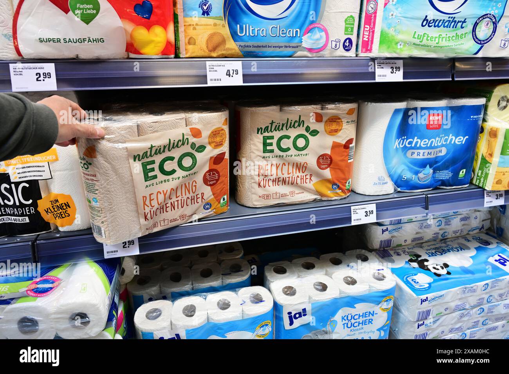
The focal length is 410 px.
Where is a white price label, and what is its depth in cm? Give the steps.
Pixel: (33, 77)
Edges: (10, 76), (56, 78)
Apparent span = sqrt((56 - 10)^2 + (78 - 76)^2) = 46 px
Actual span: about 7.5 cm
Distance from the camera = focal length * actual span / apparent span = 410 * 7.5 / 46 = 66.8 cm
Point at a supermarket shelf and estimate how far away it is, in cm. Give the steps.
Pixel: (234, 226)
Edges: (38, 254), (423, 202)
Apparent span = sqrt((423 - 38)^2 + (254 - 202)^2) = 388 px
Actual span: about 82.0 cm
Distance from the camera = focal length * actual span / apparent span = 410 * 82.0 / 388 = 86.6 cm
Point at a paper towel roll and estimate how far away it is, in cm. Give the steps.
Pixel: (115, 179)
Edges: (111, 111), (120, 241)
Apparent span = sqrt((120 - 111)^2 + (241 - 111)^2) = 130 px
Actual span: about 22.9 cm
Distance from the camera = focal length * actual span / apparent span = 410 * 22.9 / 130 = 72.2 cm
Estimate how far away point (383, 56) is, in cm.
83.9
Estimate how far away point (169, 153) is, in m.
0.757
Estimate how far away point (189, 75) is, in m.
0.736
